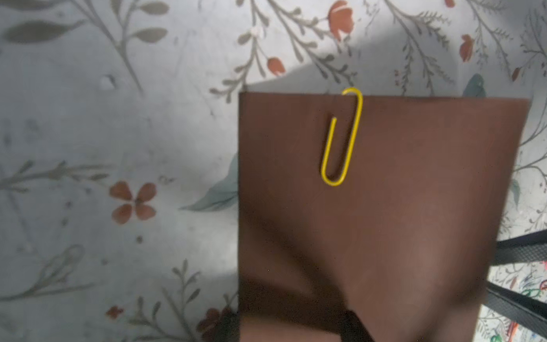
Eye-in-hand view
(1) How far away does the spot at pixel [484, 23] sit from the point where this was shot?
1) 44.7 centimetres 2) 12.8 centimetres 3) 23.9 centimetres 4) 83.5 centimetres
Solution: 2
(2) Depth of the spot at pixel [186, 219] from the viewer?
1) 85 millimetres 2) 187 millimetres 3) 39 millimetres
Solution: 1
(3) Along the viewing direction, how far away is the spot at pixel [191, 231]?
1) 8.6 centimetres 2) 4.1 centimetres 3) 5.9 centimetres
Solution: 1
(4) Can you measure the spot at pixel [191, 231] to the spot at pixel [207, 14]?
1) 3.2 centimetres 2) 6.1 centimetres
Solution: 2
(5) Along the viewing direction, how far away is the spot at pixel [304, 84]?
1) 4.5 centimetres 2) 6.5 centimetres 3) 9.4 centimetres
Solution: 3
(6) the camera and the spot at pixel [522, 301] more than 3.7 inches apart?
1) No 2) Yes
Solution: 2
